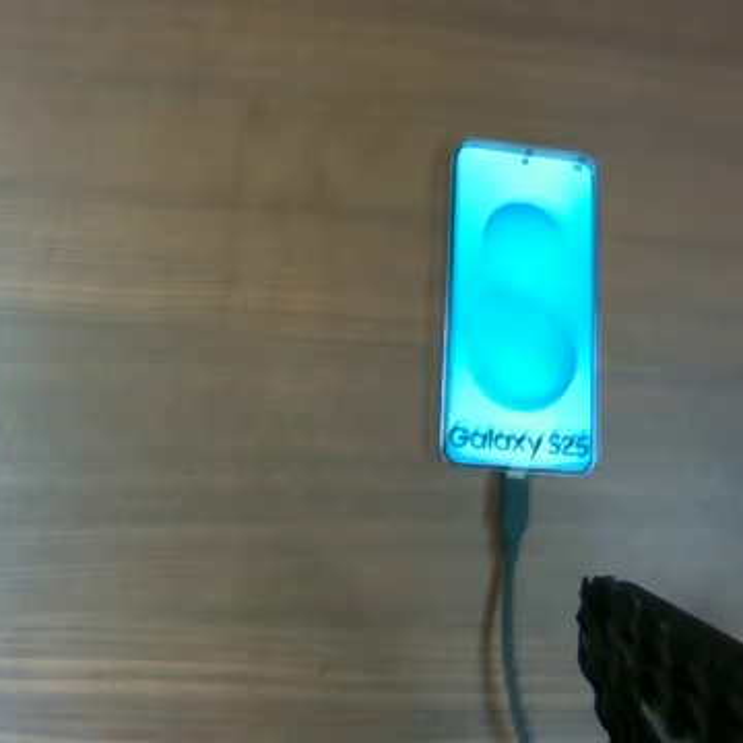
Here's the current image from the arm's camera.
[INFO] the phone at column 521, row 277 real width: 2.7 inches
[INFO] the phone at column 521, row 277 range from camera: 11.8 inches
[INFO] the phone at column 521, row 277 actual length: 5.9 inches
